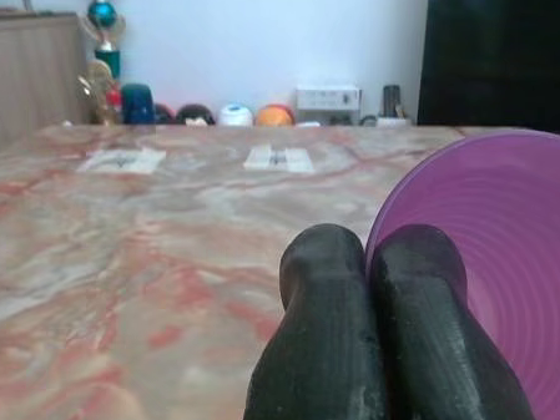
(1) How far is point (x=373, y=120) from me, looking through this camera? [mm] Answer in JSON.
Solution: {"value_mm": 1316}
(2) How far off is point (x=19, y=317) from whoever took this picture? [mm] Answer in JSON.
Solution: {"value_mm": 372}
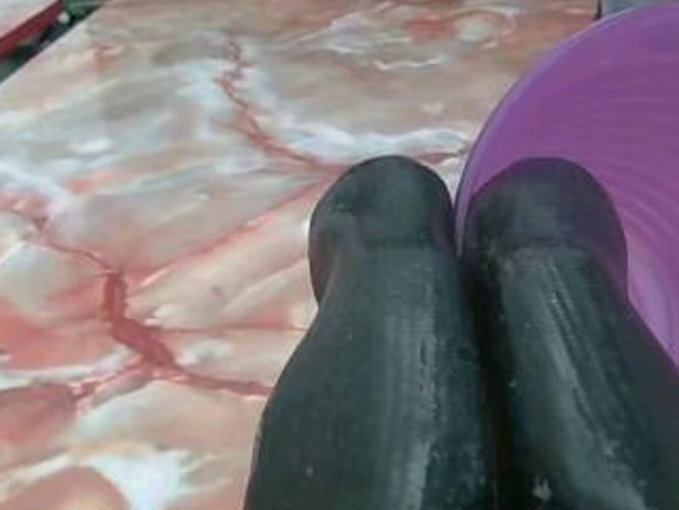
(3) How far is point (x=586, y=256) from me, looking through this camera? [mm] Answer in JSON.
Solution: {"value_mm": 80}
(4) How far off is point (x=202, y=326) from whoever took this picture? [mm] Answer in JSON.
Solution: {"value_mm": 386}
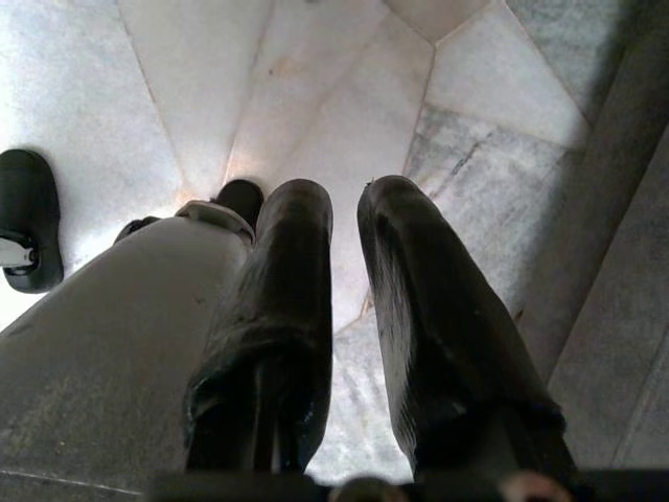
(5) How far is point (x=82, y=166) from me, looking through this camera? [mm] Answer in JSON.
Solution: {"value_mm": 579}
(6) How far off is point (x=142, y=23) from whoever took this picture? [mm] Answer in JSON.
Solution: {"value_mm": 558}
